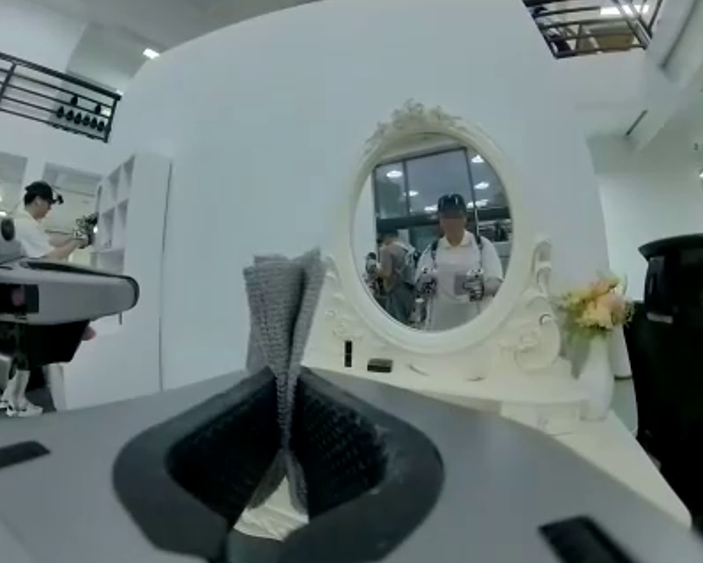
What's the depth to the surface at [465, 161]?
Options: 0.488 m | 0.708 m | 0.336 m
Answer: 0.708 m
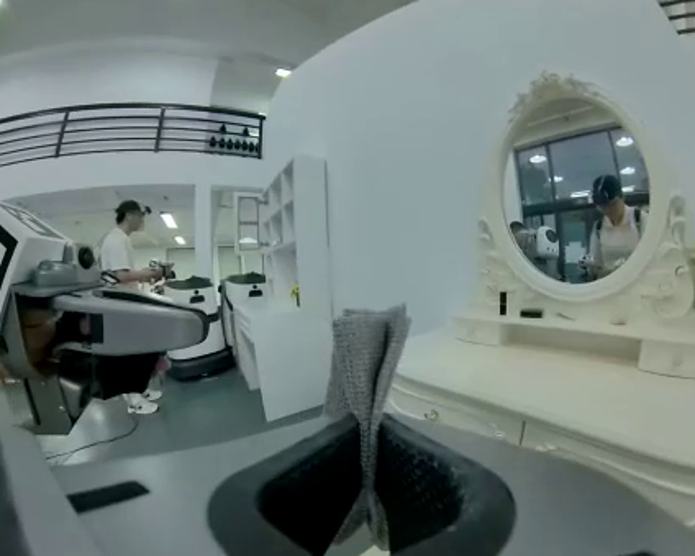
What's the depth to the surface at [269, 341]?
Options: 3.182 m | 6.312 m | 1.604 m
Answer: 1.604 m
